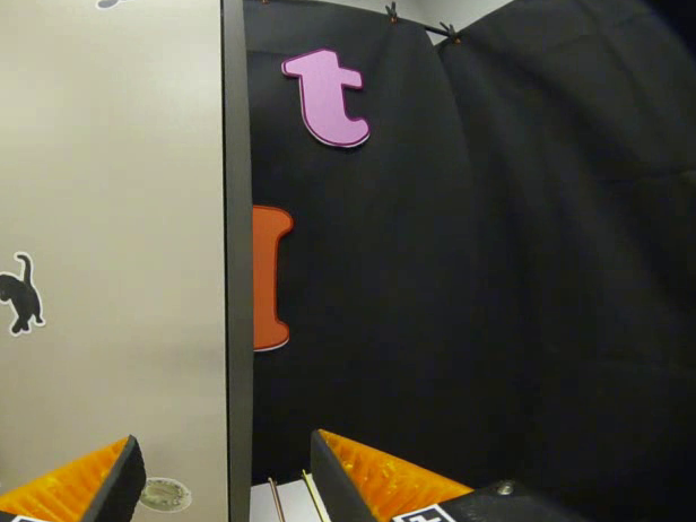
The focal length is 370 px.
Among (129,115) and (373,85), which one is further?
(373,85)

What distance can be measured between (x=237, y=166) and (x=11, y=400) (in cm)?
24.6

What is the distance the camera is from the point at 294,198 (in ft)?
2.408

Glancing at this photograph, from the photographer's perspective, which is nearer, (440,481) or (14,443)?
(440,481)

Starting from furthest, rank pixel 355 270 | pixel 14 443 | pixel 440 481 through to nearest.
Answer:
pixel 355 270 → pixel 14 443 → pixel 440 481

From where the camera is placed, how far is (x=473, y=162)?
96.1 cm

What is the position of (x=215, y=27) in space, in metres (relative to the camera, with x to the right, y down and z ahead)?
(-0.077, -0.199, 0.202)

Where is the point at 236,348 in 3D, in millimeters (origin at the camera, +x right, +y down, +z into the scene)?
(-67, 62, 210)

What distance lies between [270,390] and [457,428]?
597 mm

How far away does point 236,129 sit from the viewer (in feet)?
0.684

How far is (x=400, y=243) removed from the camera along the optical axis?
0.876 meters

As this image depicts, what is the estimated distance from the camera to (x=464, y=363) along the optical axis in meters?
0.974

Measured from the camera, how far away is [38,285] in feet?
0.523

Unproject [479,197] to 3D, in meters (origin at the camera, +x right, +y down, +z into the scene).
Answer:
(0.382, -0.194, 0.954)

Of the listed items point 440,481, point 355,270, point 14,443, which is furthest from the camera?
point 355,270

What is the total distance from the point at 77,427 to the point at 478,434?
3.276ft

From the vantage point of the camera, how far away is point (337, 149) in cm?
77.8

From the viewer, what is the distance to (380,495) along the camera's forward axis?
9.3 cm

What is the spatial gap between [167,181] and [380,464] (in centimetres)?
20.2

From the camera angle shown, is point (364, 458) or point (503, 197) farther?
point (503, 197)

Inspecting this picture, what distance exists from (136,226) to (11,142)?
119 millimetres

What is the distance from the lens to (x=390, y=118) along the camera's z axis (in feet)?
2.849

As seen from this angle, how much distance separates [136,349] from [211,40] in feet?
0.825
